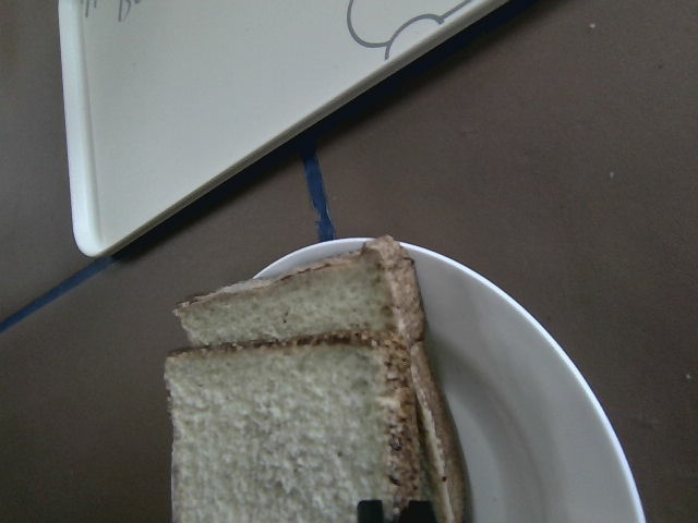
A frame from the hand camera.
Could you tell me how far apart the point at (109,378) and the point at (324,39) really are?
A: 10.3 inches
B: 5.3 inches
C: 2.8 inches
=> A
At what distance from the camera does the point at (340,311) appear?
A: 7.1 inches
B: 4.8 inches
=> A
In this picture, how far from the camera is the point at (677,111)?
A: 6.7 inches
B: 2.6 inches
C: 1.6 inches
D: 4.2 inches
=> A
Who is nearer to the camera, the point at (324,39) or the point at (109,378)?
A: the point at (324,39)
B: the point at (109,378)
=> A
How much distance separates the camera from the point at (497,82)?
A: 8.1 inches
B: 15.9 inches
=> A
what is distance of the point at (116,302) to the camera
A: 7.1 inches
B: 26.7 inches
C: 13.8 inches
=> C
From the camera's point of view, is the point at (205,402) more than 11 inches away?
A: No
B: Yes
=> A
